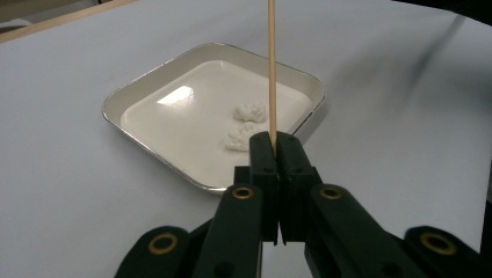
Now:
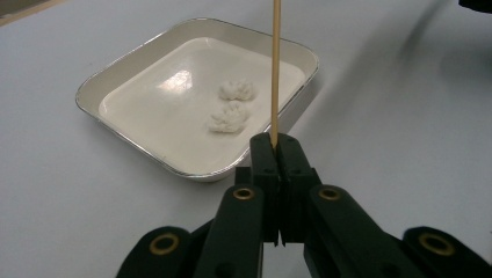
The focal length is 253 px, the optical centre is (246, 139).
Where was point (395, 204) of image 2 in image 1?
[394, 224]
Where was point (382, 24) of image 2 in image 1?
[381, 61]
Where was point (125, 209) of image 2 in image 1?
[147, 216]
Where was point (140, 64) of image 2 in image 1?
[161, 81]
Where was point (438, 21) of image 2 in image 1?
[430, 62]
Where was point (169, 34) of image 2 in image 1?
[189, 56]
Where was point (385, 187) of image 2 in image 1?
[386, 208]
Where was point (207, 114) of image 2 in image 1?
[223, 132]
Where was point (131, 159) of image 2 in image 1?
[152, 169]
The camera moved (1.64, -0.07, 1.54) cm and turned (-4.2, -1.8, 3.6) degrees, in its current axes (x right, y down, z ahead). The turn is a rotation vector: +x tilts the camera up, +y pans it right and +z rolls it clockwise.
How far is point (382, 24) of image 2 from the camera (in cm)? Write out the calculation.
Same point in image 1: (381, 61)
Lens distortion: small
Corrected for the turn = (381, 61) rotated by (4.2, 1.8, -3.6) degrees = (389, 30)
Shift in x = 389 - 382 = 7 px, too small to triangulate
Estimated depth ≈ 26.1 cm
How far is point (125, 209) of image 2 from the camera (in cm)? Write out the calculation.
Same point in image 1: (147, 216)
Lens distortion: small
Corrected for the turn = (147, 216) rotated by (4.2, 1.8, -3.6) degrees = (162, 201)
Shift in x = 162 - 125 = 37 px
Pixels from centre = 162 - 246 = -84 px
Depth = (focal length × move right - pixels from centre × move ahead) / shift = (253 × 1.64 - (-84) × 1.54) / 37 = (414.92 - (-129.36)) / 37 = 544.28 / 37 = 14.7 cm
